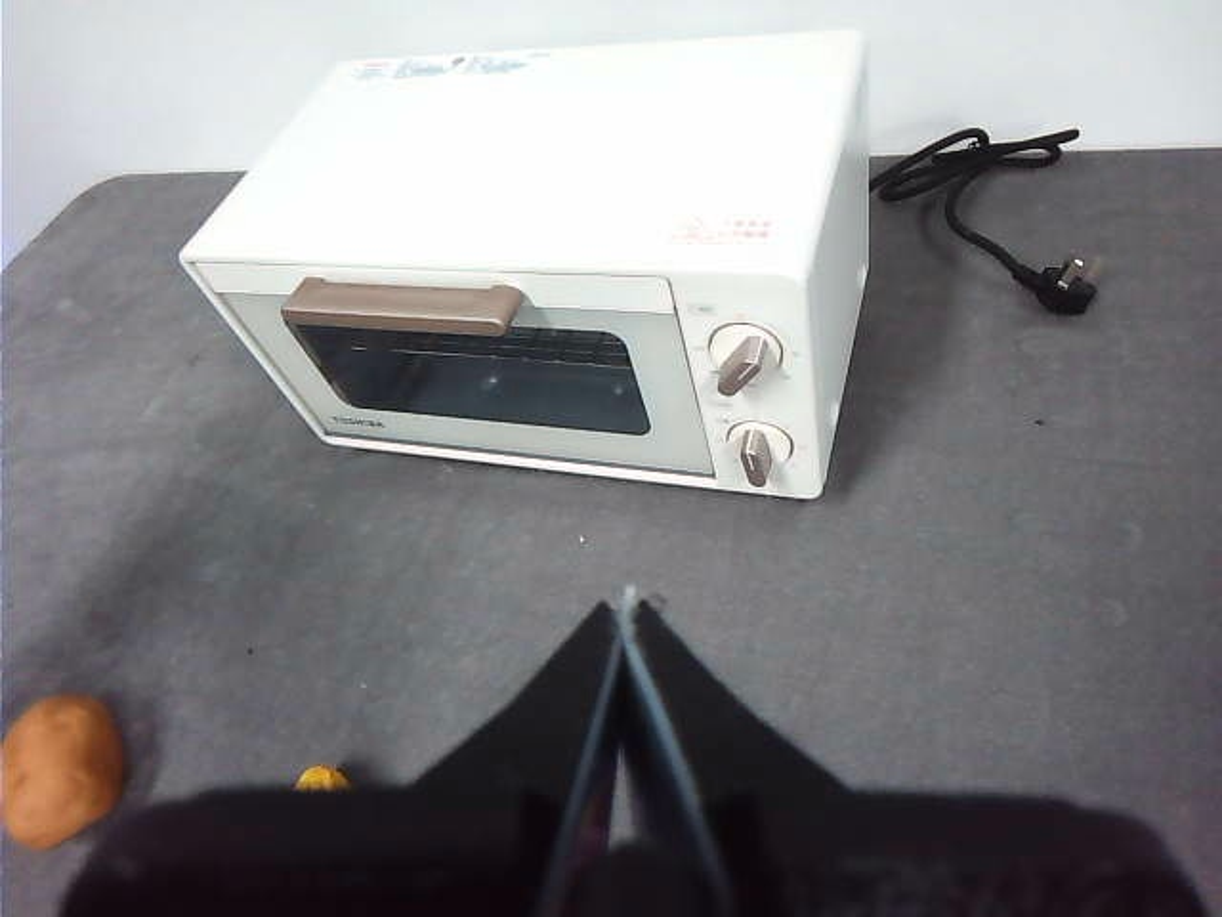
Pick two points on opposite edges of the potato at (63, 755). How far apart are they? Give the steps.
True size: about 8.3 cm
Endpoints: (63, 694), (63, 843)
Size in the image = 843 - 694 = 149 px
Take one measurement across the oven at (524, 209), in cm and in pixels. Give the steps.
True size: about 26.5 cm
Endpoints: (524, 50), (524, 467)
Size in the image = 467 - 50 = 417 px
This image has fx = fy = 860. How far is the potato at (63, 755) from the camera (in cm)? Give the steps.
Distance = focal length * true size / size in the image = 860 * 8.3 / 149 = 47.9 cm
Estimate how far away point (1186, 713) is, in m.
0.422
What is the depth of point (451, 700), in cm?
51.0
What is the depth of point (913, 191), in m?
0.691
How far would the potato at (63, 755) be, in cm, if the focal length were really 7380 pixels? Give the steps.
Distance = focal length * true size / size in the image = 7380 * 8.3 / 149 = 411.1 cm
